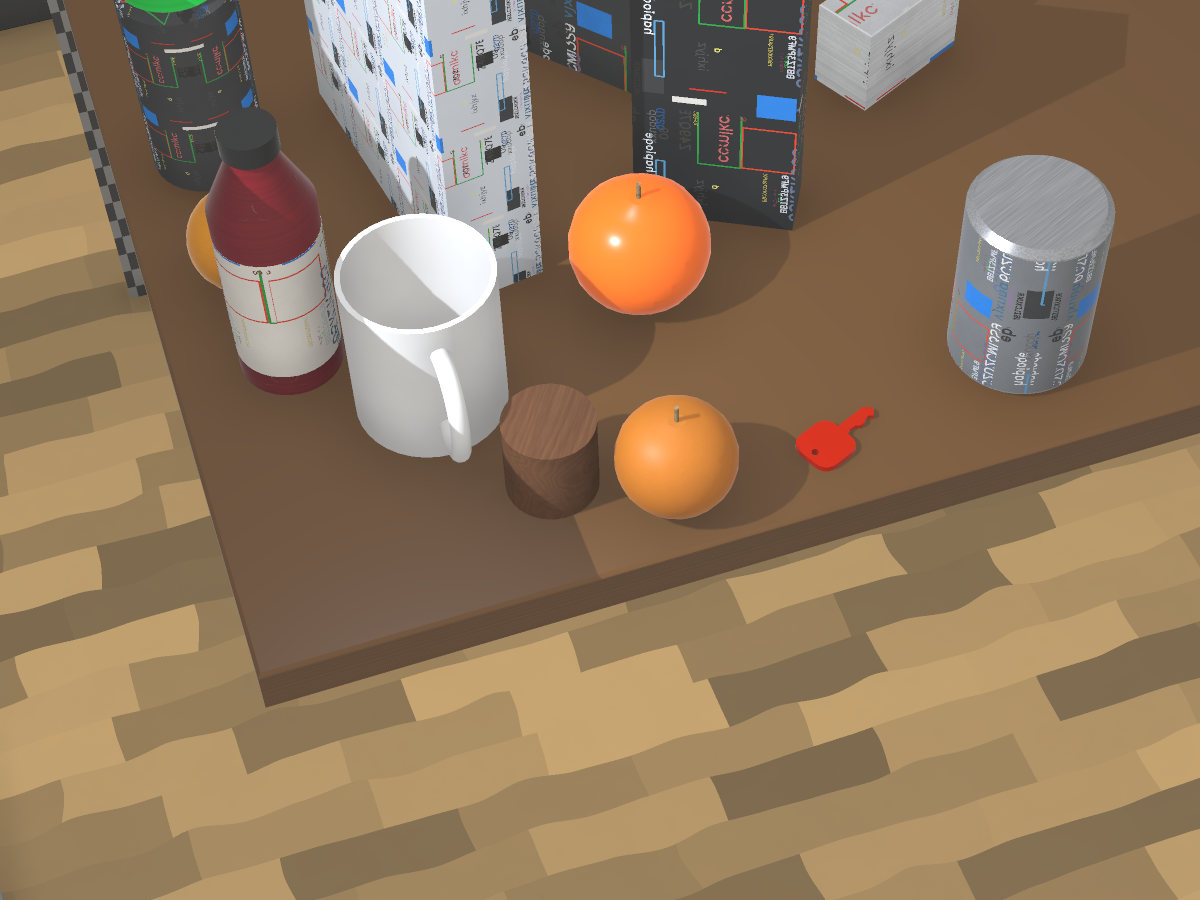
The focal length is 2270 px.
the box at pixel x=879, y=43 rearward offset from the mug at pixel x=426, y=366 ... 0.174 m.
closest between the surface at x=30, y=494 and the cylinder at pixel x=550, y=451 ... The cylinder at pixel x=550, y=451.
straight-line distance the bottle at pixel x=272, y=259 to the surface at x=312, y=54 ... 0.288 m.
